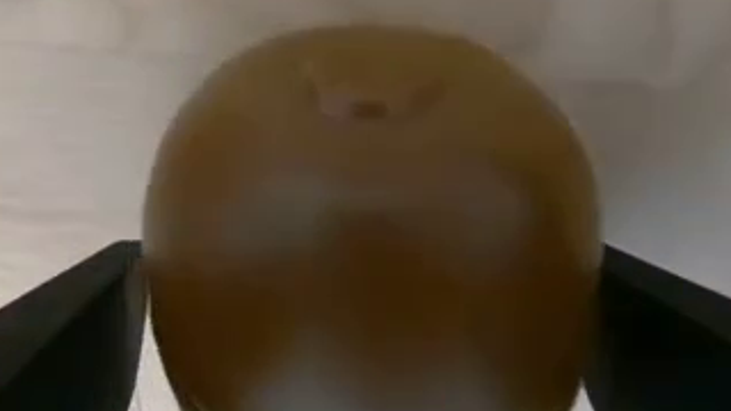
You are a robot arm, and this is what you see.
depth reading for the brown kiwi near (371, 288) = 0.08 meters
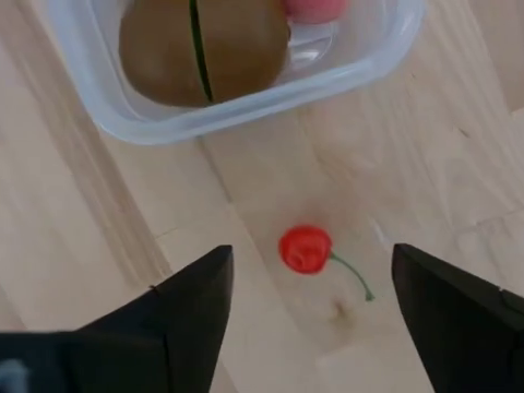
depth reading for the kiwi near (203, 49) = 0.13 meters
